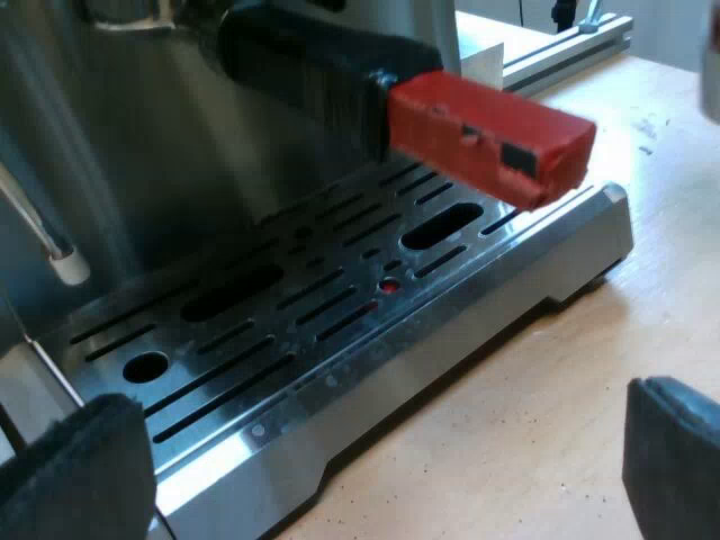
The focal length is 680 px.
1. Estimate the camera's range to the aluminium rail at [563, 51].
roughly 24.7 inches
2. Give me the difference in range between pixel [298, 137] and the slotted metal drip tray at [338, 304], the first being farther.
roughly 2.2 inches
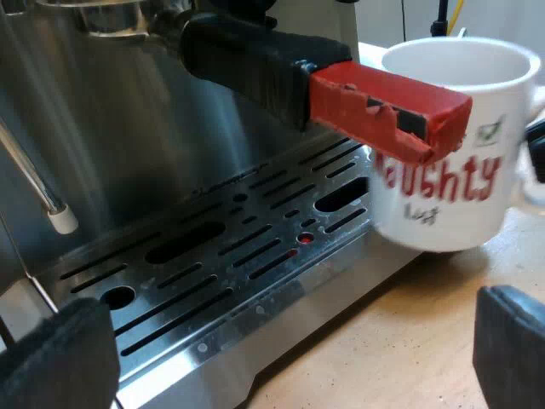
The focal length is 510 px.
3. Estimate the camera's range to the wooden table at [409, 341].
roughly 12.7 inches
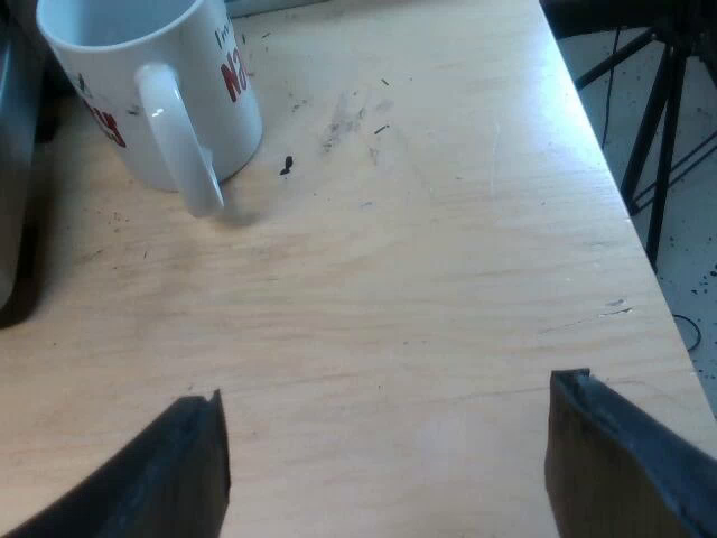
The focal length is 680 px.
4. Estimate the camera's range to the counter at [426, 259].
roughly 13.1 inches
